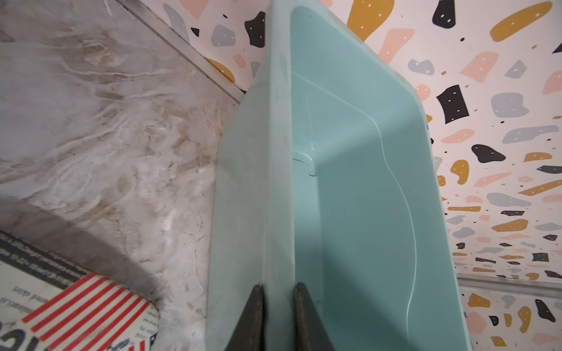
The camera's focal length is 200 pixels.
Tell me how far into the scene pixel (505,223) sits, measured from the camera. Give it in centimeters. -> 39.0
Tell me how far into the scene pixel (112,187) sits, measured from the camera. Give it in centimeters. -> 19.4
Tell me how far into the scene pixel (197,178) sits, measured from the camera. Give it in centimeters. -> 24.2
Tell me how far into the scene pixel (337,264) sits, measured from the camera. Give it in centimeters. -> 29.0
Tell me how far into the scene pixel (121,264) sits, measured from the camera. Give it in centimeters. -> 18.6
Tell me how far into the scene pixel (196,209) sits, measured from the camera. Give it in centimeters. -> 23.5
